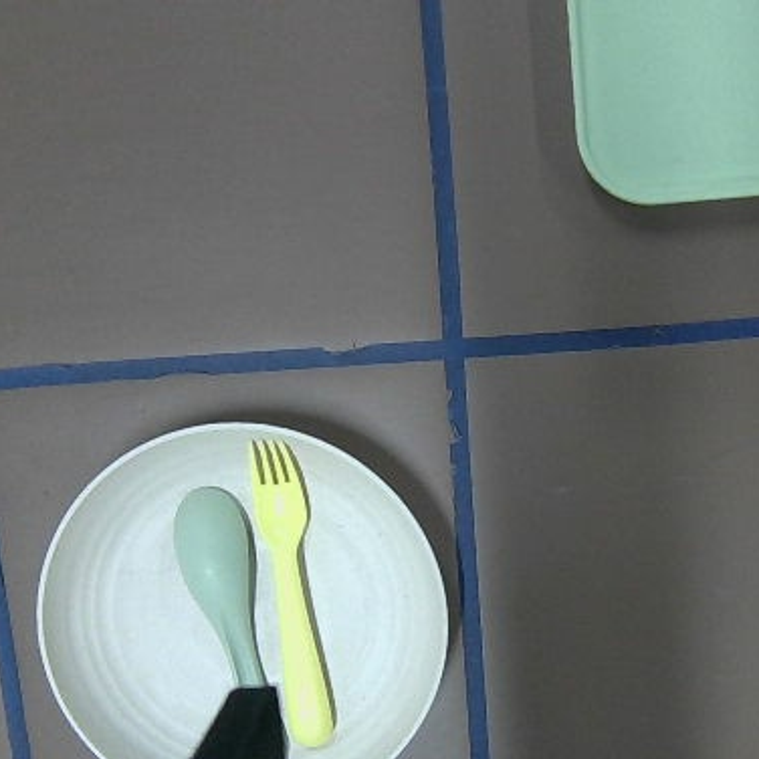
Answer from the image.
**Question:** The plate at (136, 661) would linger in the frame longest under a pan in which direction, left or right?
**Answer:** left

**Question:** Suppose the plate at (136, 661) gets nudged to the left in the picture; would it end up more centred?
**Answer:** no

